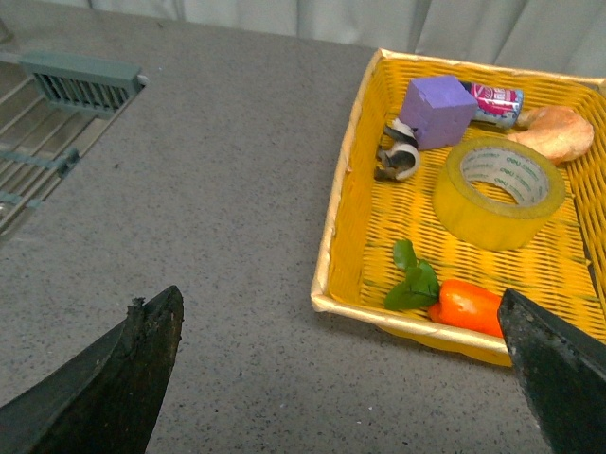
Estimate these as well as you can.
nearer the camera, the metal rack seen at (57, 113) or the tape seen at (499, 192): The tape.
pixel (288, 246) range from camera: 36.9 centimetres.
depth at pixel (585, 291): 34.0 centimetres.
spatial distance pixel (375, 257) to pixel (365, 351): 8.8 centimetres.
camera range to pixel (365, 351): 30.6 centimetres.
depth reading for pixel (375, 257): 35.3 centimetres.
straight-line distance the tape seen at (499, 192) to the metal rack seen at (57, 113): 64.7 centimetres.
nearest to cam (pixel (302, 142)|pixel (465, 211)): Pixel (465, 211).
